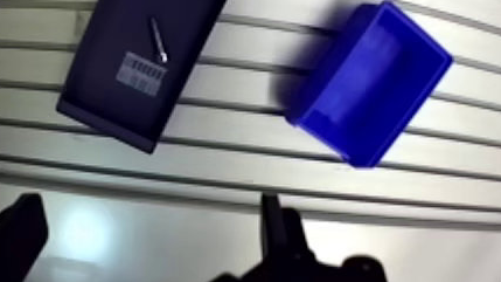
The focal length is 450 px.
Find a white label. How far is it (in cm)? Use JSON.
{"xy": [140, 74], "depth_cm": 49.6}
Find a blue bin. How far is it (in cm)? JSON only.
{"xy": [369, 84], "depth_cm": 51.2}
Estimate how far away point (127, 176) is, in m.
0.550
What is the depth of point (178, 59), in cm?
49.1
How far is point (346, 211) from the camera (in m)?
0.574
